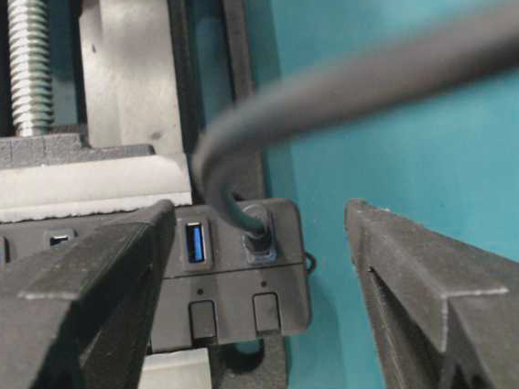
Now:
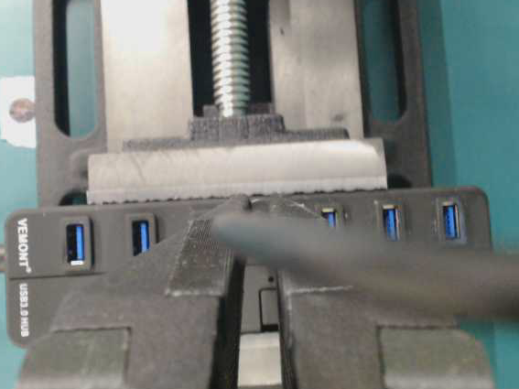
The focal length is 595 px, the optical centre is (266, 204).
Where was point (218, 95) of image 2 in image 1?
[16, 115]
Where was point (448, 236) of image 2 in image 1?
[256, 252]
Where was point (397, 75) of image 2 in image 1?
[232, 92]
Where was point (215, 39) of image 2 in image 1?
[13, 57]
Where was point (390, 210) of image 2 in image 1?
[195, 227]
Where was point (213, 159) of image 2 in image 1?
[2, 182]
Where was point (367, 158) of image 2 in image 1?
[170, 174]
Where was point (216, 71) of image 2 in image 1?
[14, 90]
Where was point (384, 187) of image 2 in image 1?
[189, 203]
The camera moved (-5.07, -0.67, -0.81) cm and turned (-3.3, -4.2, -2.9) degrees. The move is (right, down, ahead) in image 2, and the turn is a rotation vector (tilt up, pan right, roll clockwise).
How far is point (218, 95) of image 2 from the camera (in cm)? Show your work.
Same point in image 1: (16, 115)
Lens distortion: small
With the camera's turn undone = (16, 115) rotated by (3.3, 4.2, 2.9) degrees = (69, 71)
Disparity in x = 69 - 218 = -149 px
Pixels from centre = 69 - 266 = -197 px
Depth = (focal length * move right - pixels from centre * move ahead) / disparity = (595 * (-5.07) - (-197) * (-0.81)) / (-149) = (-3016.65 - 159.57) / (-149) = -3176.22 / (-149) = 21.3 cm
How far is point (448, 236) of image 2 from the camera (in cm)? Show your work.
Same point in image 1: (256, 252)
Lens distortion: small
With the camera's turn undone = (256, 252) rotated by (3.3, 4.2, 2.9) degrees = (298, 218)
Disparity in x = 298 - 448 = -150 px
Pixels from centre = 298 - 266 = 32 px
Depth = (focal length * move right - pixels from centre * move ahead) / disparity = (595 * (-5.07) - 32 * (-0.81)) / (-150) = (-3016.65 - (-25.92)) / (-150) = -2990.73 / (-150) = 19.9 cm
